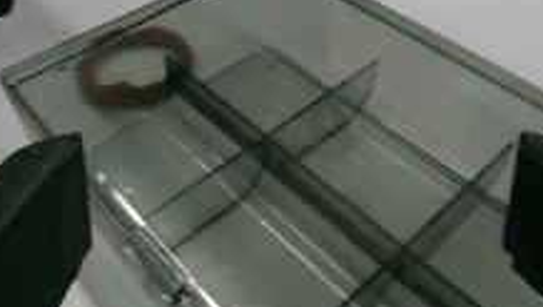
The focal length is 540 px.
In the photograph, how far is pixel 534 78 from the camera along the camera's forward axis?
0.24 meters

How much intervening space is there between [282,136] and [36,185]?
123mm

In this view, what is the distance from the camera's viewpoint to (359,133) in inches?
8.70

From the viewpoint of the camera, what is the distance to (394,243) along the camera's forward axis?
0.534 ft

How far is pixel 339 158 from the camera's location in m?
0.21

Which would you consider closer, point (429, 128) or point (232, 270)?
point (232, 270)

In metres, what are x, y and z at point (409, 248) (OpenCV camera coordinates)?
(0.041, 0.028, 0.163)

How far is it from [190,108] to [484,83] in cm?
11.5

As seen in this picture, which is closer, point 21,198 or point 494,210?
point 21,198

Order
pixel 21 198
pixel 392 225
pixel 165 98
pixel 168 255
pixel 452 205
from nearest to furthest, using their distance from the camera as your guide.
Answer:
pixel 21 198, pixel 168 255, pixel 452 205, pixel 392 225, pixel 165 98

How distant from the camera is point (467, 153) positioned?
0.20 metres

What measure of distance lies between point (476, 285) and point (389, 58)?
0.09 m

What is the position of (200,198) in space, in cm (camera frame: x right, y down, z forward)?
(-2.3, 1.5, 17.9)

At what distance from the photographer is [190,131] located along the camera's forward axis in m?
0.22

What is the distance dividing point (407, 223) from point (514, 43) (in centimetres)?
12.3

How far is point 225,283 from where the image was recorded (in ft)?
0.58

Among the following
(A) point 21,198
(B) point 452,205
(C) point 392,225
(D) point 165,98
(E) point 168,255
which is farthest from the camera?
(D) point 165,98

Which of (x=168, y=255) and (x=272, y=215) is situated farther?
(x=272, y=215)

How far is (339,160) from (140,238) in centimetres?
9.7

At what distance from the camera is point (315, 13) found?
22.6 centimetres

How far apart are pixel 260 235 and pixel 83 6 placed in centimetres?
17.2

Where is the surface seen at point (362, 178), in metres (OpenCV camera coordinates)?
(0.034, 0.009, 0.206)

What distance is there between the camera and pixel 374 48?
210mm
